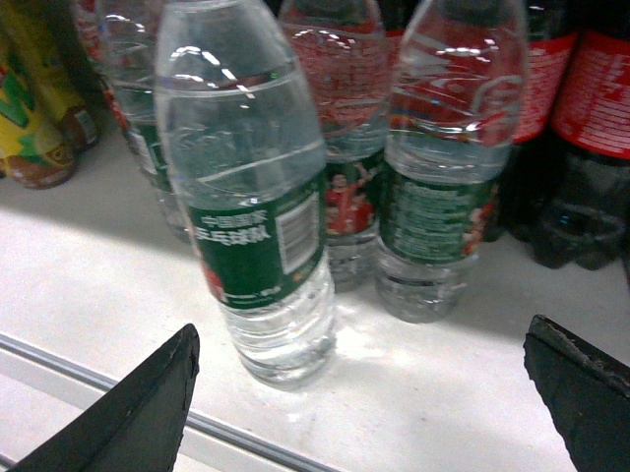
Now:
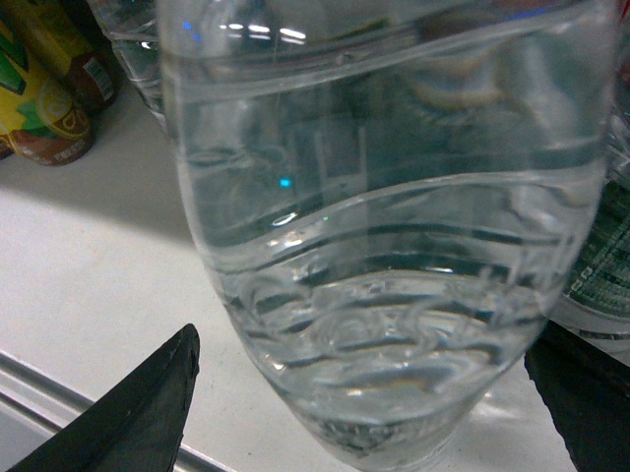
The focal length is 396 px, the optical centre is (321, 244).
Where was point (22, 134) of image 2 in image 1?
[17, 159]
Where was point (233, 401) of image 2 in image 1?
hidden
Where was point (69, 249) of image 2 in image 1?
[44, 250]
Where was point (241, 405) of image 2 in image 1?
hidden
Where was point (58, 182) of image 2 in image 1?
[39, 201]
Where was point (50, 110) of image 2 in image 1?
[44, 143]
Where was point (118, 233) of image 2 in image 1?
[89, 239]
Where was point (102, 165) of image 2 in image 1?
[80, 191]
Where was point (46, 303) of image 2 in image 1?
[20, 288]
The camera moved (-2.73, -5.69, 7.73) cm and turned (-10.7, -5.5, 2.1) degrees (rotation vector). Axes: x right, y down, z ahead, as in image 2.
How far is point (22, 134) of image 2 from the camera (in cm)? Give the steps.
Same point in image 1: (17, 159)
Lens distortion: small
Corrected for the turn = (17, 159) rotated by (10.7, 5.5, -2.1) degrees = (55, 97)
Parallax in y = 97 - 134 = -37 px
Pixels from centre = 97 - 244 = -147 px
Depth = (focal length · move down - pixels from centre · move ahead) / parallax = (396 · (-5.69) - (-147) · 7.73) / (-37) = (-2253.24 - (-1136.31)) / (-37) = -1116.93 / (-37) = 30.2 cm
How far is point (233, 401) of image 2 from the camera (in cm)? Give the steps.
Same point in image 1: hidden, so can't triangulate
Estimated depth ≈ 20.4 cm
